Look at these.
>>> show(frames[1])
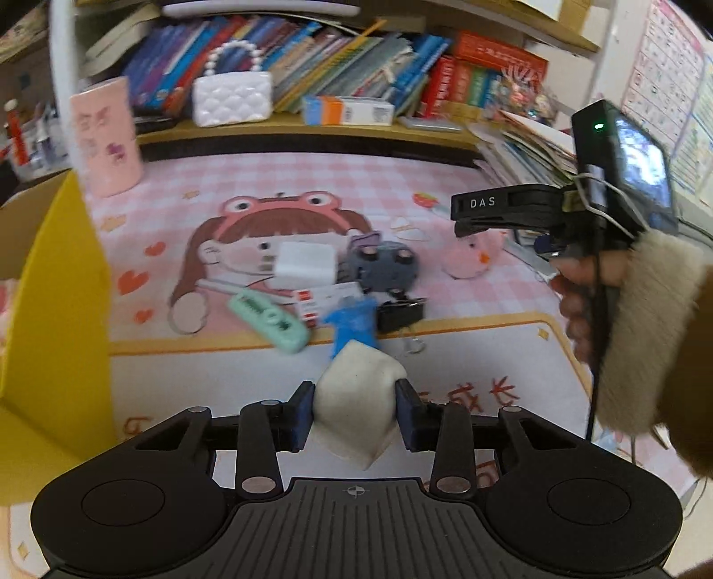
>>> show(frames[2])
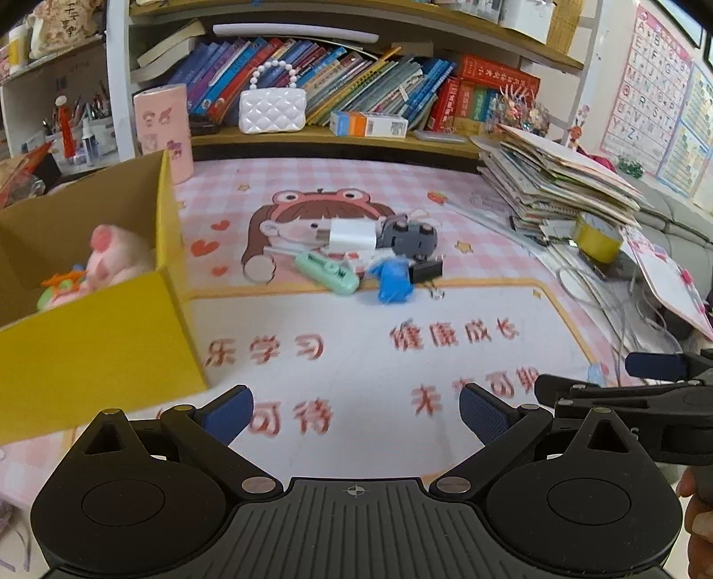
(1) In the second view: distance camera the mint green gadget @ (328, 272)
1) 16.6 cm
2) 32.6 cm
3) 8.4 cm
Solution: 2) 32.6 cm
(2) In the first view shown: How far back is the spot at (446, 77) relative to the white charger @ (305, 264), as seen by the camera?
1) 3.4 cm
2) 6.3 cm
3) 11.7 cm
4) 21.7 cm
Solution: 4) 21.7 cm
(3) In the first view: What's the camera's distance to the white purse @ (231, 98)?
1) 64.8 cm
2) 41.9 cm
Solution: 2) 41.9 cm
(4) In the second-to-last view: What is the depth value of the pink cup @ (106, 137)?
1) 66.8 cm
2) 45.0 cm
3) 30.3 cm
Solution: 3) 30.3 cm
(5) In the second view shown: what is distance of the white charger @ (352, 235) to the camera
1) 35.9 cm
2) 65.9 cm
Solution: 1) 35.9 cm
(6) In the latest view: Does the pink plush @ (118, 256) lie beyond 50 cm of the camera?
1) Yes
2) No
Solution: 2) No
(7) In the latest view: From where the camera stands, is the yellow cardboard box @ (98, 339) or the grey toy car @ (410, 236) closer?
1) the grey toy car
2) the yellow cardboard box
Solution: 2) the yellow cardboard box
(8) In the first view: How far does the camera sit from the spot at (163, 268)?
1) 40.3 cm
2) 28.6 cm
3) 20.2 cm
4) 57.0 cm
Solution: 2) 28.6 cm
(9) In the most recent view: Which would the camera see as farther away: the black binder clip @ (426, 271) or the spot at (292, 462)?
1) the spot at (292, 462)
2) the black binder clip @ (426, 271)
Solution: 2) the black binder clip @ (426, 271)
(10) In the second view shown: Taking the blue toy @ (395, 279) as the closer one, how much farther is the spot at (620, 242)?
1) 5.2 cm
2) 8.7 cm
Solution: 2) 8.7 cm
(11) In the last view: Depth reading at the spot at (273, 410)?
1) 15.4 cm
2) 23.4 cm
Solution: 2) 23.4 cm
